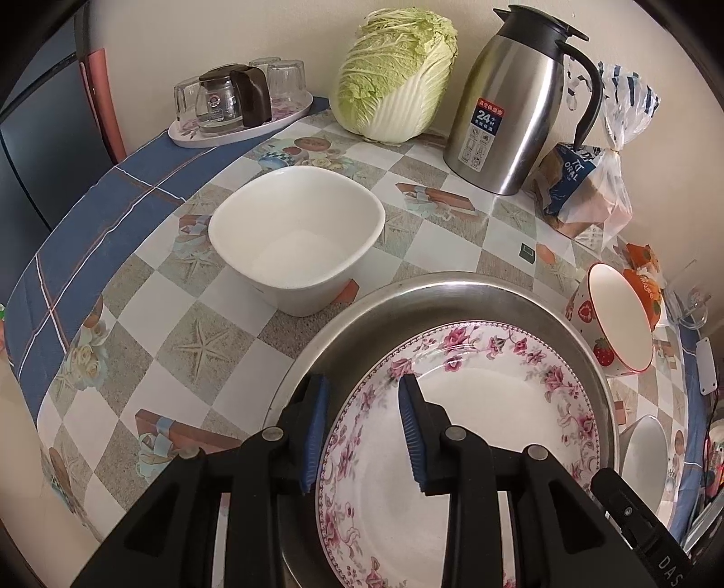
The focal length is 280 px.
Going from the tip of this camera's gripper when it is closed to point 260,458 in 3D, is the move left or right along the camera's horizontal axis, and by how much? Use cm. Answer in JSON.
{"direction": "left", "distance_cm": 2.8}

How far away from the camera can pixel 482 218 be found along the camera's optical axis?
0.285m

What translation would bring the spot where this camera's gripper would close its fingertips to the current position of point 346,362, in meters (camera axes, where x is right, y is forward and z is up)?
(-0.007, 0.002, 0.010)

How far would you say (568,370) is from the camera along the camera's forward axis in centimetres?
14.2

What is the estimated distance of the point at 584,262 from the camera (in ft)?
0.922

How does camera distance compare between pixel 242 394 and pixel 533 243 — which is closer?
pixel 242 394

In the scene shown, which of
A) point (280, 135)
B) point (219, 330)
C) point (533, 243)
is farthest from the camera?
point (280, 135)

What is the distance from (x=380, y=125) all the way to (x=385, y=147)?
4.9 cm

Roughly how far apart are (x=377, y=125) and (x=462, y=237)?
7.31 inches

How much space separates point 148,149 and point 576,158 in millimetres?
682

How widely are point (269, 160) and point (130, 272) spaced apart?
0.702ft

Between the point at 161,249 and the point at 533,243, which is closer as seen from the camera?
the point at 161,249

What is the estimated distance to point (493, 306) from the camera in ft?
0.538

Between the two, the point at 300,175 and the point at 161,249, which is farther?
the point at 161,249

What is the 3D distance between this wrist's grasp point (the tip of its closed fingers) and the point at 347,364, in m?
0.011

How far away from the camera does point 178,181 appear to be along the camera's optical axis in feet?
0.911

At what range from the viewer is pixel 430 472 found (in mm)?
67

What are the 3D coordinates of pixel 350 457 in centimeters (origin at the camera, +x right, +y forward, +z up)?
(-0.5, 11.9, -7.0)

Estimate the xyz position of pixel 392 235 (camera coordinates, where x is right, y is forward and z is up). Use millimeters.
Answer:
(30, 255, 71)

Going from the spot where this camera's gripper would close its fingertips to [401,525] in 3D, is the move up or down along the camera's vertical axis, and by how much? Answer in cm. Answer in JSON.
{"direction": "down", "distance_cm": 7.6}

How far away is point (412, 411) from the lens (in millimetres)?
97

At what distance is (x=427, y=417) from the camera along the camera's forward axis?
0.092 meters

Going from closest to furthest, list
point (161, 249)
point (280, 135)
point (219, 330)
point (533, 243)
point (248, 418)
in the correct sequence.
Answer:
point (248, 418) → point (219, 330) → point (161, 249) → point (533, 243) → point (280, 135)

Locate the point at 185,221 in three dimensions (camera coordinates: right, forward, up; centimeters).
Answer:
(-18.7, 24.2, 9.5)

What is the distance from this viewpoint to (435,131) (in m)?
0.394

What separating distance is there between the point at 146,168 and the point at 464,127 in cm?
47.1

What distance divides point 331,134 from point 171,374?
14.64 inches
